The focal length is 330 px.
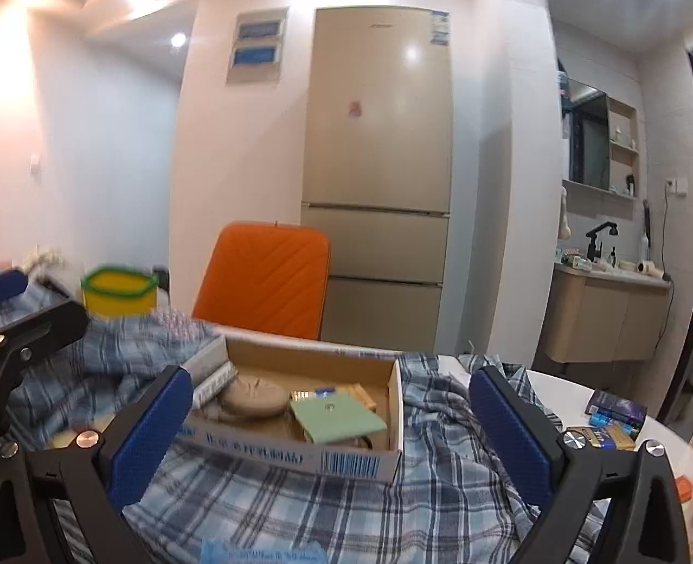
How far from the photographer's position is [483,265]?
1.431m

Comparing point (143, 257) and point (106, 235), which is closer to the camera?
point (106, 235)

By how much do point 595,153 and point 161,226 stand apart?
3794 mm

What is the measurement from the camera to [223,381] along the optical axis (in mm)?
309

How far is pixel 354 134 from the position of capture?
107.5 cm

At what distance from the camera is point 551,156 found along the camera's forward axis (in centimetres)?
107.6

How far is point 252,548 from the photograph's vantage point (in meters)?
0.173

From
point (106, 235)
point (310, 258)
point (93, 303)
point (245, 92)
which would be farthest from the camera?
point (106, 235)

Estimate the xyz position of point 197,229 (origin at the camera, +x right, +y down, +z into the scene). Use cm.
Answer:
(-84.8, -29.6, 174.4)

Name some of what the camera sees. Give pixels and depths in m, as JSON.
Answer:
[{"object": "blue plaid shirt", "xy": [332, 513], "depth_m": 0.219}]

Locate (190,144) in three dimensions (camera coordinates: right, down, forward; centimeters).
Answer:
(-88.9, -78.3, 164.2)

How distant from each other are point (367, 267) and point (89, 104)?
278.5 centimetres

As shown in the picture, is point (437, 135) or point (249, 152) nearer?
point (437, 135)

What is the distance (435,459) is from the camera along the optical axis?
284 mm

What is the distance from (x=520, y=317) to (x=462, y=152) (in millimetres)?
865

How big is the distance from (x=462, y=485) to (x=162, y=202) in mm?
3613

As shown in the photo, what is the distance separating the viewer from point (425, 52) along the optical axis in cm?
98.2

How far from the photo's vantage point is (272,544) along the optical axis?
0.594 feet
